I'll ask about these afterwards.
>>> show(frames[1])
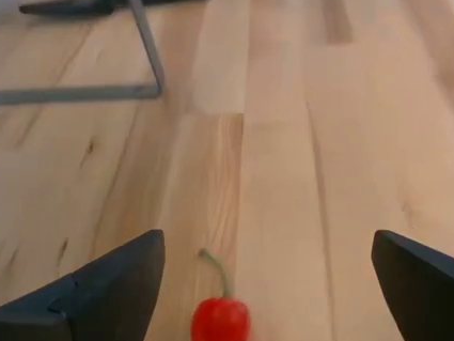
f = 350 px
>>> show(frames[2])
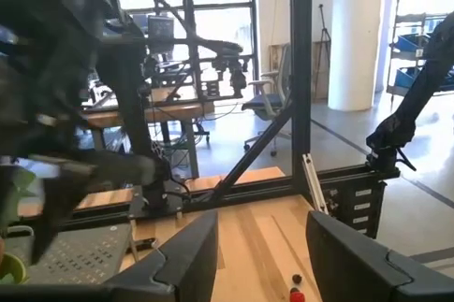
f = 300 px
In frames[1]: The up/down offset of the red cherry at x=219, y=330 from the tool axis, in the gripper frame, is 1.9 inches down.
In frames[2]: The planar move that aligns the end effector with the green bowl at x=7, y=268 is 8.7 inches to the left and 4.7 inches down.
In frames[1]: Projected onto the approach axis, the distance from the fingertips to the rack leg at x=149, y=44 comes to 7.3 inches.
